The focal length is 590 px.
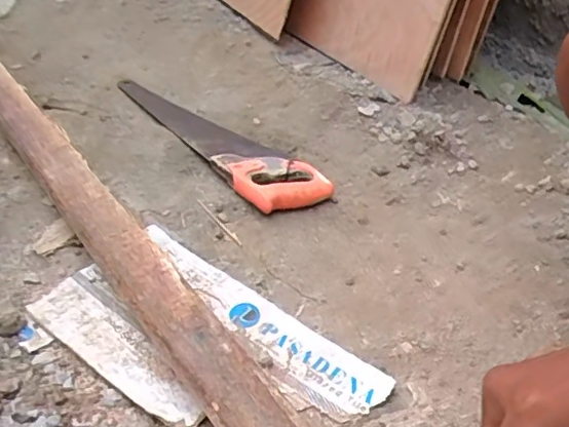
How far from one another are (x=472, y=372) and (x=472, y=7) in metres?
0.665

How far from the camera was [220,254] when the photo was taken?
2.435 ft

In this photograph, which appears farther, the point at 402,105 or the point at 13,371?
the point at 402,105

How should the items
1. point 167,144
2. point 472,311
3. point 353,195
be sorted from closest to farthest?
point 472,311, point 353,195, point 167,144

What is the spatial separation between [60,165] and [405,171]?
0.489 meters

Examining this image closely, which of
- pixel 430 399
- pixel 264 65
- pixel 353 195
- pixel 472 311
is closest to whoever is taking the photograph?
pixel 430 399

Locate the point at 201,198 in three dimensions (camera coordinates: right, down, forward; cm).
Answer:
(-11.5, -2.1, 82.9)

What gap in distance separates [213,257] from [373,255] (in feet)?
0.652

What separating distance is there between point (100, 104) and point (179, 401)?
0.684 m

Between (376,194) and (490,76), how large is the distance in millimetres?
603

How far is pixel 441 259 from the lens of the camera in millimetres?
742

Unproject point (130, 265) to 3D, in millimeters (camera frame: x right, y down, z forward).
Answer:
(-161, 54, 622)

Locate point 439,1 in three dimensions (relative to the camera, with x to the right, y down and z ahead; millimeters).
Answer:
(251, -344, 964)

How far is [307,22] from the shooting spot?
1.174 metres

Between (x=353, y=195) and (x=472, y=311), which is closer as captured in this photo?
(x=472, y=311)

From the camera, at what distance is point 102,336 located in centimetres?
61.5

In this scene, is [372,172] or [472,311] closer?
[472,311]

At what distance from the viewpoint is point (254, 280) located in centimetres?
70.0

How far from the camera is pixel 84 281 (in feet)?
2.213

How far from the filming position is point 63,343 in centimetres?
60.9

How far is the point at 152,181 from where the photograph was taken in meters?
0.865

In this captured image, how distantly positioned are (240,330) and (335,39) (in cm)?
71.1

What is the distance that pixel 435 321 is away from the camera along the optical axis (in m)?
0.653
